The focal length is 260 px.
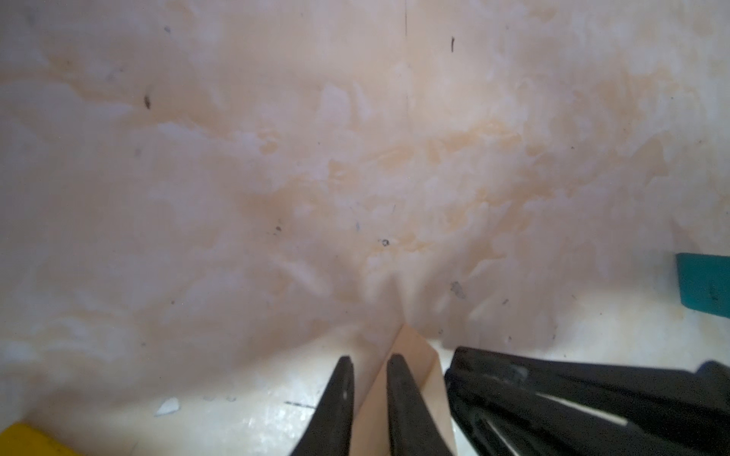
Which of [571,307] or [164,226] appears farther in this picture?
[571,307]

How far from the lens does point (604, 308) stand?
16.3 cm

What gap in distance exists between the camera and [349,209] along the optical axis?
111mm

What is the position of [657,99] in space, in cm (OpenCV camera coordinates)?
(19.4, -8.0, 17.2)

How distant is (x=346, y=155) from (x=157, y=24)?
3.02 inches

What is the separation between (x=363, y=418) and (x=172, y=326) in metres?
0.083

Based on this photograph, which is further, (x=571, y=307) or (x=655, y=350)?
(x=655, y=350)

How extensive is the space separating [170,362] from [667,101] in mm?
315

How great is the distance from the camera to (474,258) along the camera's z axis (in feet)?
0.431

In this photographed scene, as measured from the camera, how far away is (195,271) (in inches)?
3.72

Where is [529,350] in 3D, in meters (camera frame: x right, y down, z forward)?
(0.091, 0.066, 0.145)

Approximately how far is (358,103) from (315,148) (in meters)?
0.027

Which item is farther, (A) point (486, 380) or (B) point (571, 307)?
(B) point (571, 307)

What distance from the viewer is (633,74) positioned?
0.537 ft

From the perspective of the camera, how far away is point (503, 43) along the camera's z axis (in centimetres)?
13.2

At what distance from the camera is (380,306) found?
11.7cm

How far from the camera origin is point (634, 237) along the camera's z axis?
0.169 m
